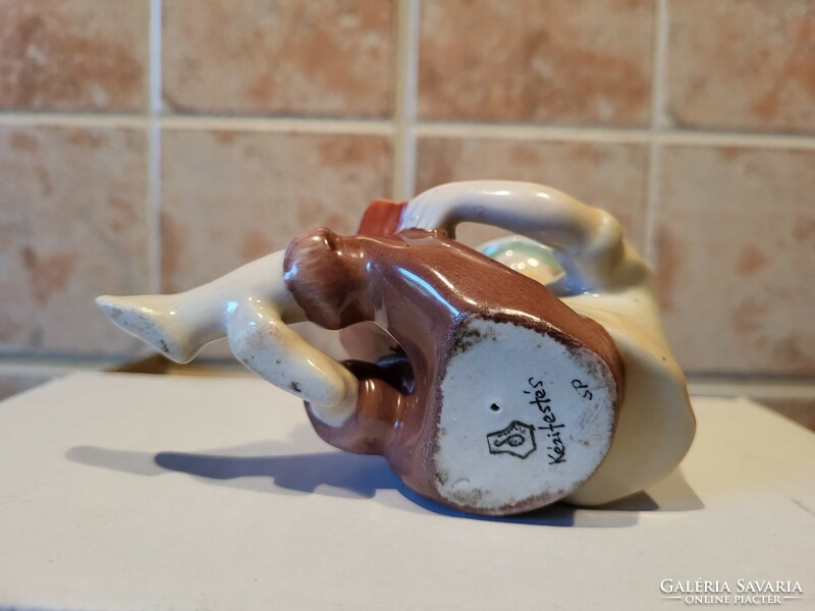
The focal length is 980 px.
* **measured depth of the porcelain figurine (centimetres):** 20
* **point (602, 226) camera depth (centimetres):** 23
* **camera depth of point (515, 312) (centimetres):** 20
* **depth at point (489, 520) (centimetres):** 21
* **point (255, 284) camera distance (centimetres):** 22
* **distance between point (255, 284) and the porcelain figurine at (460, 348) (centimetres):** 5
